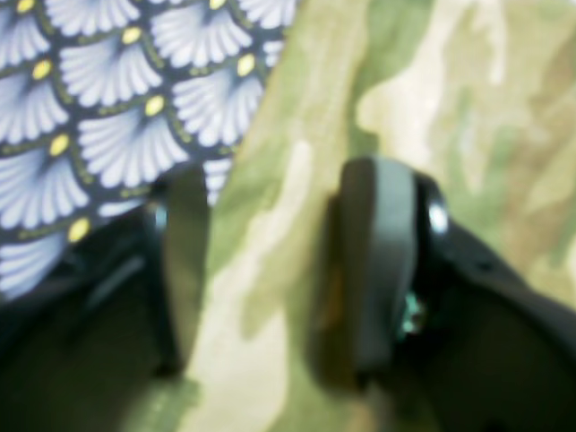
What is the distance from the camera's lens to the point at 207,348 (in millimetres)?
108

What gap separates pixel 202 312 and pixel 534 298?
0.224 feet

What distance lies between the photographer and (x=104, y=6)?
0.152 m

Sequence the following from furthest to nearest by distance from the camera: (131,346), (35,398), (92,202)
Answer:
(92,202), (131,346), (35,398)

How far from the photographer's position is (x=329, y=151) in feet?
0.409

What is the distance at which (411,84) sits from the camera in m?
0.129

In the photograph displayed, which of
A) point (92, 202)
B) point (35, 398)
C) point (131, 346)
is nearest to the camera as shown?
point (35, 398)

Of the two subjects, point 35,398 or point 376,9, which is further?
point 376,9

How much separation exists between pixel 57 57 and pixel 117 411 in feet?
0.356

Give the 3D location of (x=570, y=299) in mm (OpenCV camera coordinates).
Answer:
(61, 18, 106)

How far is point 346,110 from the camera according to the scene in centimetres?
12.8

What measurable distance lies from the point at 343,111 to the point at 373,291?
57mm

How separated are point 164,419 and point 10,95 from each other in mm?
103

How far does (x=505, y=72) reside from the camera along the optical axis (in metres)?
0.129

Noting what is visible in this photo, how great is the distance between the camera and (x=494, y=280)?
3.10 inches

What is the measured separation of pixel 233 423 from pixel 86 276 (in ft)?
0.150

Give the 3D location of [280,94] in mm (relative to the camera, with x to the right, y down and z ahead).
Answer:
(-2, -33, 132)

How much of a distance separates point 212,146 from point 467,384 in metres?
0.083

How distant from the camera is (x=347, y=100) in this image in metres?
0.129

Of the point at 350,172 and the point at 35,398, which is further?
the point at 350,172

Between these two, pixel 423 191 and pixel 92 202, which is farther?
pixel 92 202

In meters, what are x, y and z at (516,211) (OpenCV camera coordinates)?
(0.054, -0.001, 0.115)

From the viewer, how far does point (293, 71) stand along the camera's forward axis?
134 millimetres
